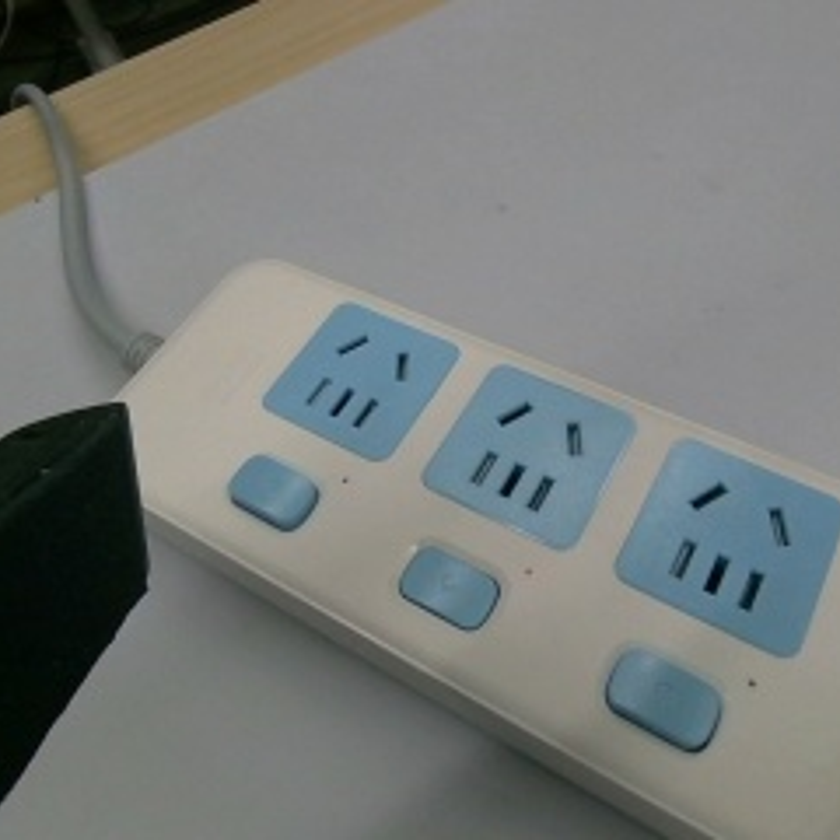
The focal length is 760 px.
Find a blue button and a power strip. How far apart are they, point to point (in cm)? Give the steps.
Blue button: pixel (663, 698), depth ~ 12.5 cm
Power strip: pixel (586, 565), depth ~ 14.1 cm
Difference across the image ~ 2.2 cm
Depth difference = 14.1 - 12.5 = 1.6 cm
Total distance = sqrt(difference across the image**2 + depth difference**2) = sqrt(2.2**2 + 1.6**2) = 2.7 cm
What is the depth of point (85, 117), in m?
0.310
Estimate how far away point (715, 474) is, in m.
0.148
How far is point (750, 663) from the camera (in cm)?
12.9
